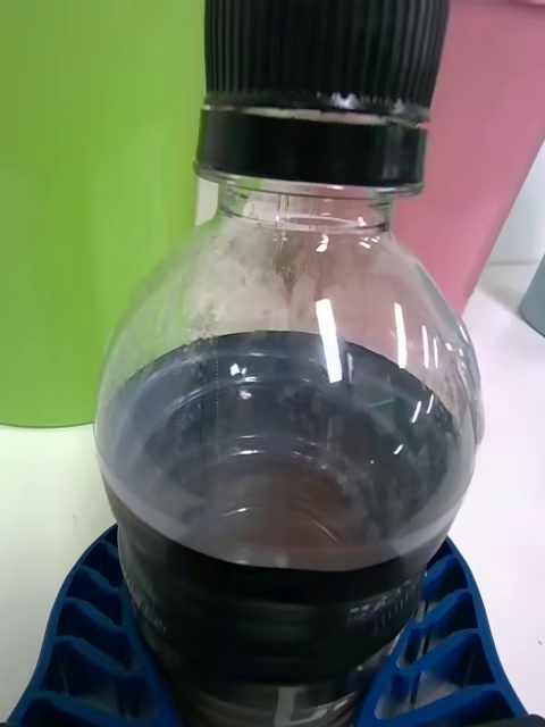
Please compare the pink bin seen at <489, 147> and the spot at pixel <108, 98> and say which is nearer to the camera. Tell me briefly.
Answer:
The spot at pixel <108, 98>, it seems.
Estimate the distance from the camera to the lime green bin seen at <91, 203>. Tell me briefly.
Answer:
Depth: 179 mm.
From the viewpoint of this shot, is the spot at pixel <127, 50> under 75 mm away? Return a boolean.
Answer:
false
